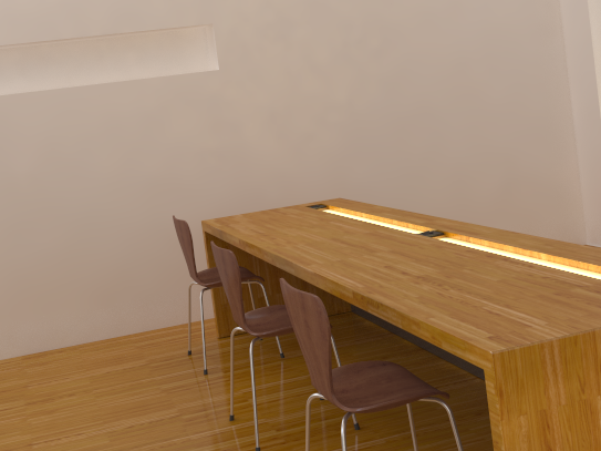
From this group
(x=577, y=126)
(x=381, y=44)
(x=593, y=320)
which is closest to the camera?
(x=593, y=320)

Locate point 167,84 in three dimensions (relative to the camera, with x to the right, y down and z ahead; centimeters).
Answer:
(-74, -78, 542)

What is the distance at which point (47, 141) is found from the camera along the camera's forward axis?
17.3 feet

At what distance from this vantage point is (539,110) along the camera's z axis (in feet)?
20.0

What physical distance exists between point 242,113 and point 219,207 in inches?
21.6

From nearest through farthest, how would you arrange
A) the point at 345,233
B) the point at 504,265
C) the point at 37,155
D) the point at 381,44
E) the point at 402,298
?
the point at 402,298, the point at 504,265, the point at 345,233, the point at 37,155, the point at 381,44

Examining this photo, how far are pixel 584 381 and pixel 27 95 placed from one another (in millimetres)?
3873

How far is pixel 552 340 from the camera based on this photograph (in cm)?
207

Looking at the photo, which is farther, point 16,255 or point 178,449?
point 16,255

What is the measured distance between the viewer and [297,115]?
5.65 meters

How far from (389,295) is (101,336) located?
10.1 ft

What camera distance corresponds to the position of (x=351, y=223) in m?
4.22

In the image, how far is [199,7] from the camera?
5.43 meters

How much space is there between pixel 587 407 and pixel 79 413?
257 cm

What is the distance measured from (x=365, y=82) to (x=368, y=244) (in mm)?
2335

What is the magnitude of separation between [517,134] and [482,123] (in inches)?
10.0

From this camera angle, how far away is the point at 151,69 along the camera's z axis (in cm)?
561

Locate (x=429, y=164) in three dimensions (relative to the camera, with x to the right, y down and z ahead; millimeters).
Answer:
(785, -369, 5914)

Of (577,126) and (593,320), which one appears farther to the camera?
(577,126)

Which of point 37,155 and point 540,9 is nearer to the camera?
point 37,155

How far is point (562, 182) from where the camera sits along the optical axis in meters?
6.18

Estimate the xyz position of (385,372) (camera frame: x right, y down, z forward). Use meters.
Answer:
(0.24, 0.41, 2.81)

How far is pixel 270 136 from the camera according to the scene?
18.4 ft
